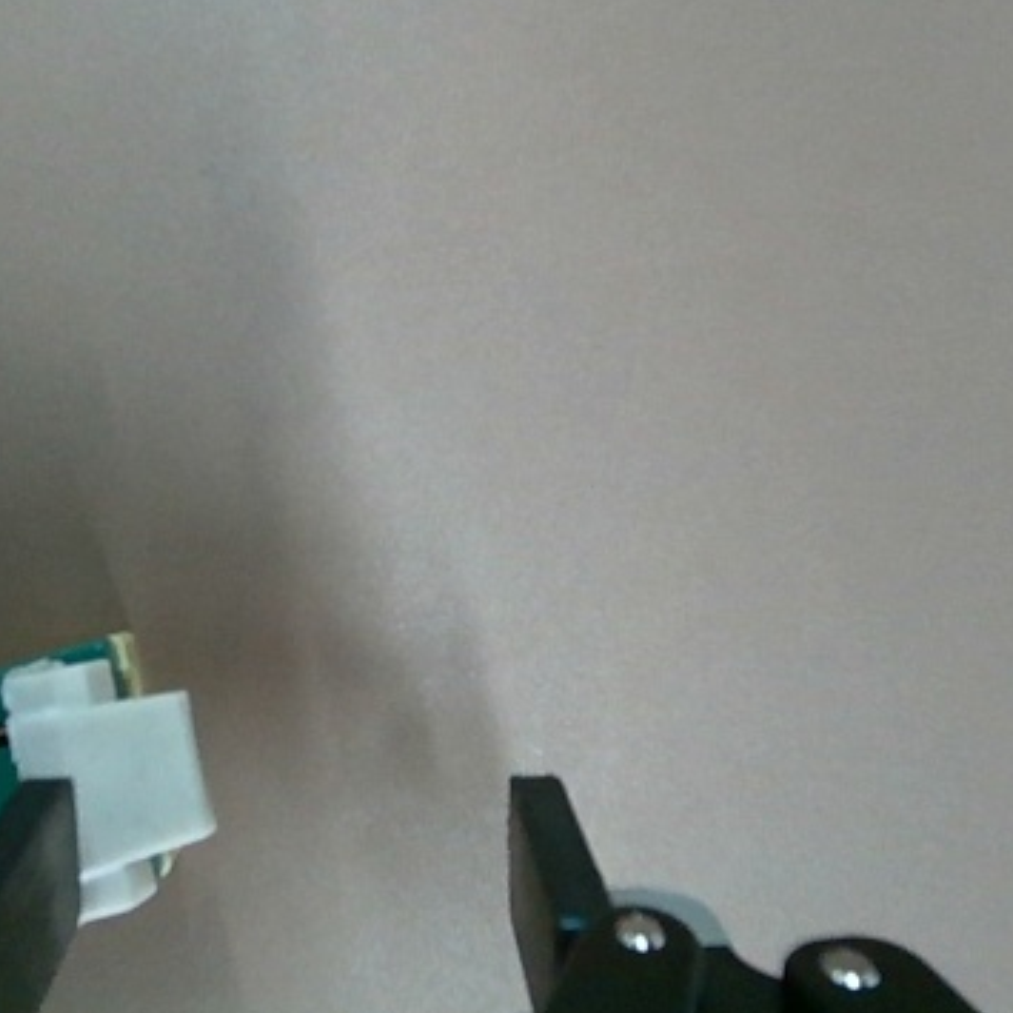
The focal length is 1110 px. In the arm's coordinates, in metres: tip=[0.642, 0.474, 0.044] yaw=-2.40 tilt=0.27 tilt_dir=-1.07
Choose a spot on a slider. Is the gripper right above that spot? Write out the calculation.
Slider: at (124, 771)
Where the gripper would land: (283, 790)
Gap right in the image ≈ -0.024 m
Gap up in the image ≈ 0.011 m
Image right, in the arm's axes = (cos(yaw), sin(yaw)) = (cos(-2.40), sin(-2.40)) = (-0.737, -0.675)
Image up, in the arm's axes = (-sin(yaw), cos(yaw)) = (0.675, -0.737)
Move = gap right × image right + gap up × image up = -0.024 × (-0.737, -0.675) + 0.011 × (0.675, -0.737) = (0.025, 0.008) m
Goal = tip + move = (0.642, 0.474) + (0.025, 0.008) = (0.667, 0.482) m
Distance to move = √(0.025² + 0.008²) = 0.026 m
Lined up (within 0.02 m)? 0.026 ≥ 0.02, so no
